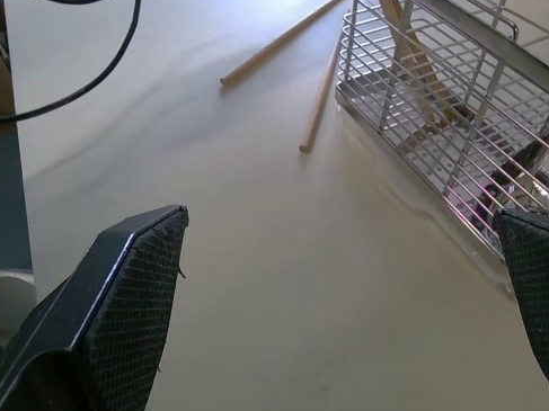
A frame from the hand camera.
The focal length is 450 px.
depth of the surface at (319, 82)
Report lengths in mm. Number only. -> 422
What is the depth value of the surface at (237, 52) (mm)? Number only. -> 452
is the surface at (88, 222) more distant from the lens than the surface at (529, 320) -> yes
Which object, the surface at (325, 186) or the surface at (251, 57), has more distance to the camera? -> surface at (251, 57)
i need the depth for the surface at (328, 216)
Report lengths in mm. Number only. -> 321
